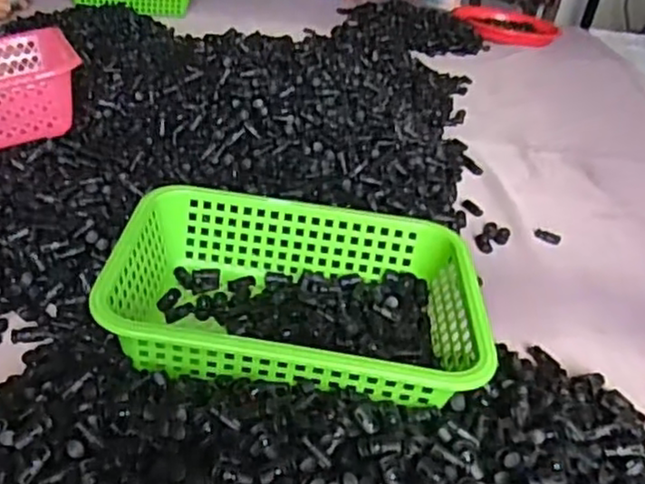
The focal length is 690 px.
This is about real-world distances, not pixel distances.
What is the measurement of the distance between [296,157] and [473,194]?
289 mm

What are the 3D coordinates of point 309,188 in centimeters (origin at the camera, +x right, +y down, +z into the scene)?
(-1.7, -5.7, 73.1)

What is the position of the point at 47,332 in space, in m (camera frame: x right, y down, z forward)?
(-0.234, 0.077, 0.558)

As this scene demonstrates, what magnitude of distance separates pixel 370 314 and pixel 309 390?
0.417 ft

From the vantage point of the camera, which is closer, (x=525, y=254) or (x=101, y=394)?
(x=101, y=394)

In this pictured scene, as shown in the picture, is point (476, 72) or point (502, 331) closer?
point (502, 331)

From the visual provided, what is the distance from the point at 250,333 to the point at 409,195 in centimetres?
31.2

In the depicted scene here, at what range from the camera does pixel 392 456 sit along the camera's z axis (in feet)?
1.47

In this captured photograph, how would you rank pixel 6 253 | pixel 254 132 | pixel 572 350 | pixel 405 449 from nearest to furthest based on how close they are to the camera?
pixel 405 449, pixel 6 253, pixel 572 350, pixel 254 132

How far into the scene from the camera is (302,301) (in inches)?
24.32

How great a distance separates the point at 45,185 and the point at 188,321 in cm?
23.1

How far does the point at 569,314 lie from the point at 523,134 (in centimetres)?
54.6

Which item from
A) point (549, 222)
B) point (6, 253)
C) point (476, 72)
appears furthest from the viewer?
point (476, 72)

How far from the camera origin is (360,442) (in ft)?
1.50

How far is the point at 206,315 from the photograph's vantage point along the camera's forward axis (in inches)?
24.24

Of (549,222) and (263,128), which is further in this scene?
(549,222)

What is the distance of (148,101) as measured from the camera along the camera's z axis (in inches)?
31.90

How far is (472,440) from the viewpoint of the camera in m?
0.49

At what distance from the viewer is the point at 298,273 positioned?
0.68 meters

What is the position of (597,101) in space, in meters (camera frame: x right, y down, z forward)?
(0.530, -0.276, 1.435)

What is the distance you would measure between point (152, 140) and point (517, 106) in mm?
811

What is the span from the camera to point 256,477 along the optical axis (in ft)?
1.37

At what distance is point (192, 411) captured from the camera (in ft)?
1.45
